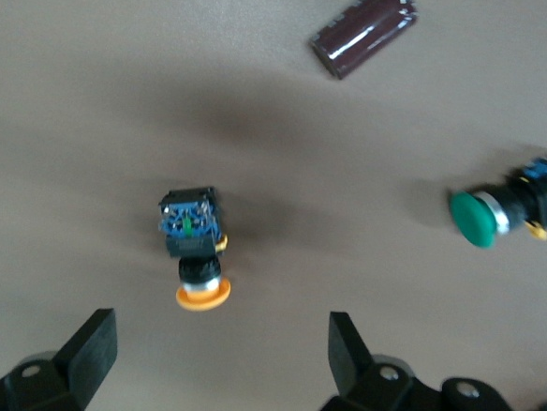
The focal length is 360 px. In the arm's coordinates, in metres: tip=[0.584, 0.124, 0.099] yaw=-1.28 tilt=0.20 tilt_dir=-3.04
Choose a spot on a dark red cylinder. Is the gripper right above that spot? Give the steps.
Dark red cylinder: at (364, 27)
Going straight down, the gripper lands at: (238, 225)
Offset right in the image ≈ 0.073 m
Offset up in the image ≈ 0.128 m
Image right, in the arm's axes = (cos(yaw), sin(yaw)) = (cos(-1.28), sin(-1.28)) = (0.287, -0.958)
Image up, in the arm's axes = (-sin(yaw), cos(yaw)) = (0.958, 0.287)
Move = offset right × image right + offset up × image up = 0.073 × (0.287, -0.958) + 0.128 × (0.958, 0.287) = (0.144, -0.033) m
Goal = tip + move = (0.584, 0.124) + (0.144, -0.033) = (0.728, 0.091) m
Distance to move = √(0.144² + (-0.033)²) = 0.148 m
Lined up (within 0.02 m)? 0.148 ≥ 0.02, so no
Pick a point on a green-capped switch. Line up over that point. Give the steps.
Green-capped switch: at (487, 213)
Going straight down, the gripper lands at: (238, 225)
Offset right in the image ≈ 0.158 m
Offset up in the image ≈ 0.019 m
Image right, in the arm's axes = (cos(yaw), sin(yaw)) = (cos(-1.28), sin(-1.28)) = (0.287, -0.958)
Image up, in the arm's axes = (-sin(yaw), cos(yaw)) = (0.958, 0.287)
Move = offset right × image right + offset up × image up = 0.158 × (0.287, -0.958) + 0.019 × (0.958, 0.287) = (0.064, -0.146) m
Goal = tip + move = (0.584, 0.124) + (0.064, -0.146) = (0.648, -0.022) m
Distance to move = √(0.064² + (-0.146)²) = 0.159 m
Lined up before the move (within 0.02 m)? 0.159 ≥ 0.02, so no
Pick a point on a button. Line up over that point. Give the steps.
Button: at (195, 251)
Going straight down, the gripper lands at: (238, 225)
Offset right in the image ≈ -0.027 m
Offset up in the image ≈ -0.007 m
Image right, in the arm's axes = (cos(yaw), sin(yaw)) = (cos(-1.28), sin(-1.28)) = (0.287, -0.958)
Image up, in the arm's axes = (-sin(yaw), cos(yaw)) = (0.958, 0.287)
Move = offset right × image right + offset up × image up = -0.027 × (0.287, -0.958) + (-0.007) × (0.958, 0.287) = (-0.014, 0.024) m
Goal = tip + move = (0.584, 0.124) + (-0.014, 0.024) = (0.570, 0.148) m
Distance to move = √((-0.014)² + 0.024²) = 0.028 m
Lined up before the move (within 0.02 m)? 0.028 ≥ 0.02, so no
